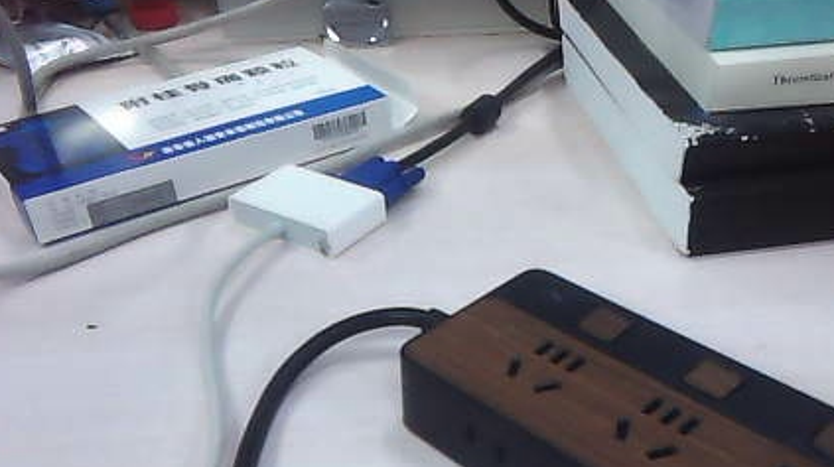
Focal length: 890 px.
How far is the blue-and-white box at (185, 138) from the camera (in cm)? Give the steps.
Physical size ≈ 18.6 cm
Edge pixels: (11, 186), (376, 87)
Size in the image = sqrt((376 - 11)^2 + (186 - 87)^2) = 378 px
Depth = focal length * physical size / size in the image = 890 * 18.6 / 378 = 43.8 cm
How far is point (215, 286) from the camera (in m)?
0.372
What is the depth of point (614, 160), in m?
0.464
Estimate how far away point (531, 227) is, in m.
0.412
